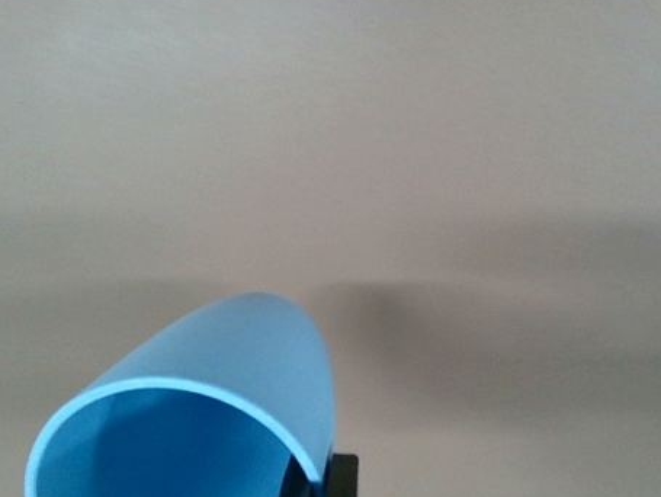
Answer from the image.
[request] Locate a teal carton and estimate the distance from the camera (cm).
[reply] can't see any teal carton
[request] Find the cup. Give the pixel, then the depth in cm.
[reply] 193,429, 21.8 cm
